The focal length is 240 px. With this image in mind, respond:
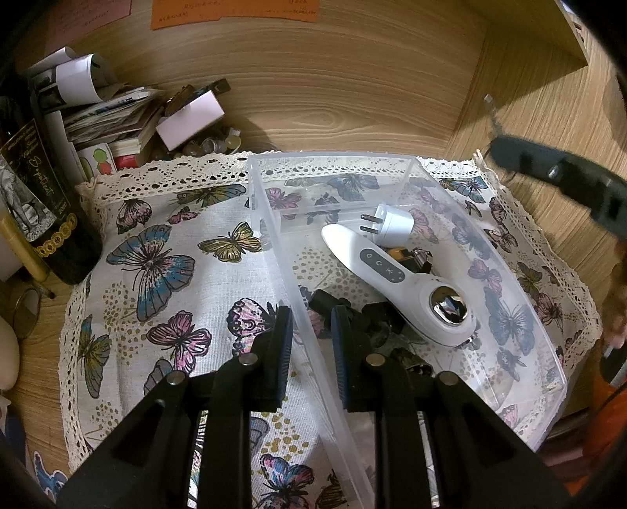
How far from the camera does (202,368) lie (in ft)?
0.436

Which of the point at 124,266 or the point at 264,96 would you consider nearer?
the point at 124,266

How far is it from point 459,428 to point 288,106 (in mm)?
363

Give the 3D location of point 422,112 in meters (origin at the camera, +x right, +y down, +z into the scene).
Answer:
(0.197, -0.254, 0.347)

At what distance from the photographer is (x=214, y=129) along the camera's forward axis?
24.3 centimetres

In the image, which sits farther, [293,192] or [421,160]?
[421,160]

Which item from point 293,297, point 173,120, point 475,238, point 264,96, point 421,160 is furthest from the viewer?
point 421,160

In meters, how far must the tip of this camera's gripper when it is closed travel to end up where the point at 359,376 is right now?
0.061

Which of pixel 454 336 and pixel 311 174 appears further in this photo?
pixel 311 174

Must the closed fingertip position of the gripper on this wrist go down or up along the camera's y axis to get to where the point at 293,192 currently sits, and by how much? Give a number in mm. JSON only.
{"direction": "up", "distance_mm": 87}

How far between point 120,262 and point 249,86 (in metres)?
0.259

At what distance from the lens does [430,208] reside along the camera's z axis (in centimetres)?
20.9

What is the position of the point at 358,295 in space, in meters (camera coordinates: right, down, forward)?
(0.037, 0.034, 0.191)

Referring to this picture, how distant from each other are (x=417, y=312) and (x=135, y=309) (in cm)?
20.9

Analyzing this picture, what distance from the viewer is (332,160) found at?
0.608 ft

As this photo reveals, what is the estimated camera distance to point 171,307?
157 mm

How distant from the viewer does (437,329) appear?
0.136 metres

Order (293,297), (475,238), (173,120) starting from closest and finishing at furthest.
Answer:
(293,297) → (475,238) → (173,120)

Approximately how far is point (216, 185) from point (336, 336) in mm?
204

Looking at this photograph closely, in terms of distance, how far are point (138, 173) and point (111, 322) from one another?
145 mm

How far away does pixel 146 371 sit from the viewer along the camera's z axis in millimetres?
121

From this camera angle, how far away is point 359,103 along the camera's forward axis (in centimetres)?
31.4

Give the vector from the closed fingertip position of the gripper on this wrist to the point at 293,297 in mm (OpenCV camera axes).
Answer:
(-9, -15, -21)

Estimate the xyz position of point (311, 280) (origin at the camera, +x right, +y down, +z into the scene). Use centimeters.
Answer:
(-0.1, 2.1, 19.5)

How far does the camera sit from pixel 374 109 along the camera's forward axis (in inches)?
12.88

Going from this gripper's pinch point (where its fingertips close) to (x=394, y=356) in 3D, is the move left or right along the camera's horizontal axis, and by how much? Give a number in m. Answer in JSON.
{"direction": "right", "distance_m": 0.058}

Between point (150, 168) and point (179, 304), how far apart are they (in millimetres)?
141
